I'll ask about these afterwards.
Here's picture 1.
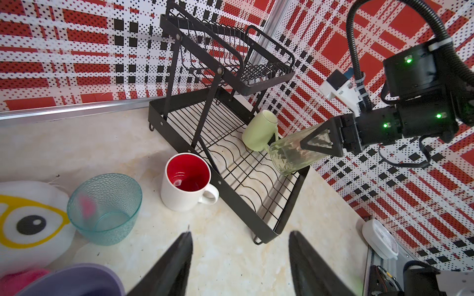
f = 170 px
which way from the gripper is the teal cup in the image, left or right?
left
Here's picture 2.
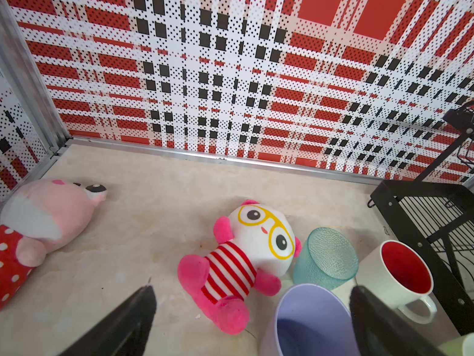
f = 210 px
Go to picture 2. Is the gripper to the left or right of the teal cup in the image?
left
